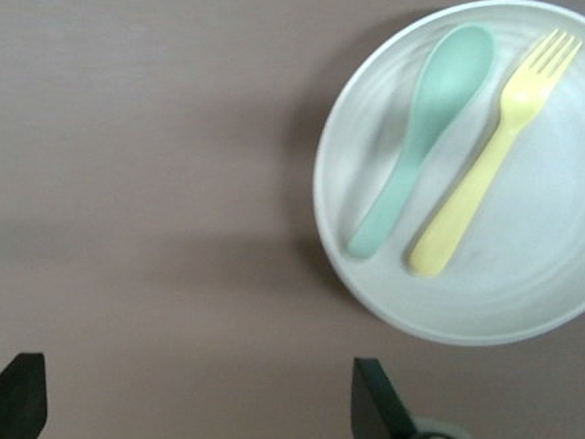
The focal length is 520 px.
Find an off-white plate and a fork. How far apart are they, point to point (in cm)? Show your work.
Off-white plate: pixel (564, 223), depth ~ 32.6 cm
Fork: pixel (525, 95), depth ~ 30.5 cm
Gap in the image plane ~ 8.5 cm
Depth gap = 32.6 - 30.5 = 2.1 cm
Total distance = sqrt(gap in the image plane**2 + depth gap**2) = sqrt(8.5**2 + 2.1**2) = 8.8 cm
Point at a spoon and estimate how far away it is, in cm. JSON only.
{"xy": [456, 70], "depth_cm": 29.6}
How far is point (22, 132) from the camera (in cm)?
31.8
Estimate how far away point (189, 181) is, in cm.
32.4
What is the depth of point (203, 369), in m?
0.35
